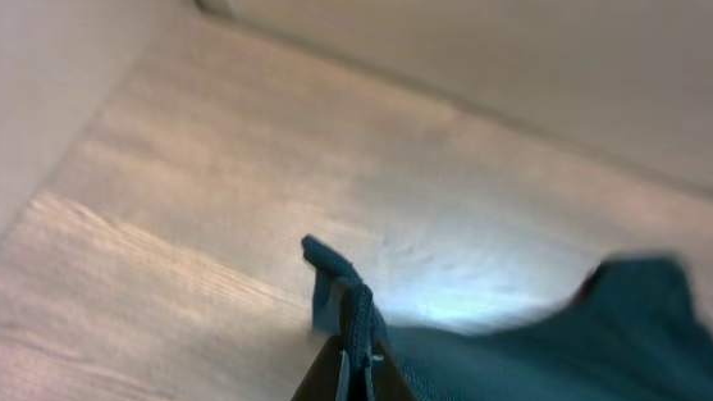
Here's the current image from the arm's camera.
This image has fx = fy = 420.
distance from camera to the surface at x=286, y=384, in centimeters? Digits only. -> 49.7
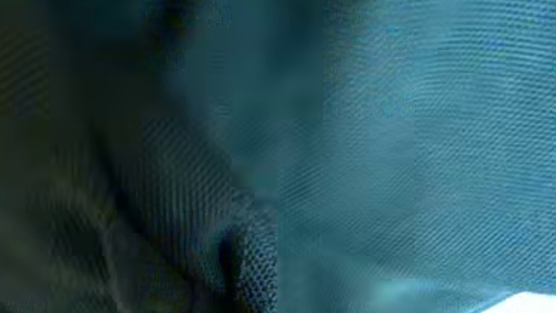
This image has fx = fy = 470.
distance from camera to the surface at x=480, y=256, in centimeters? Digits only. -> 10.2
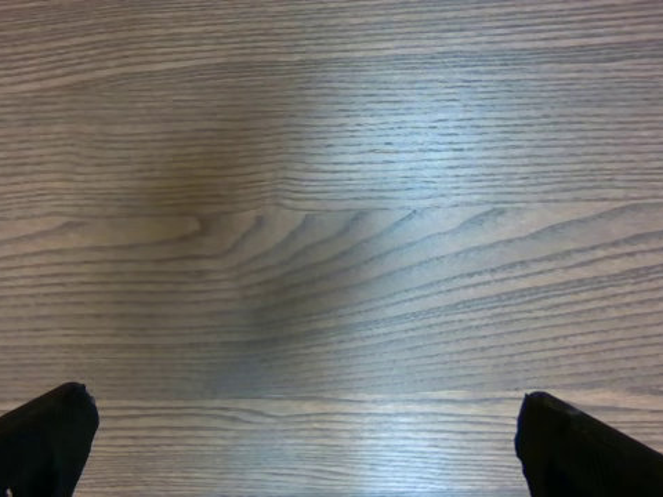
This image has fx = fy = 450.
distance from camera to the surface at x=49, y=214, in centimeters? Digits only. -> 27.1
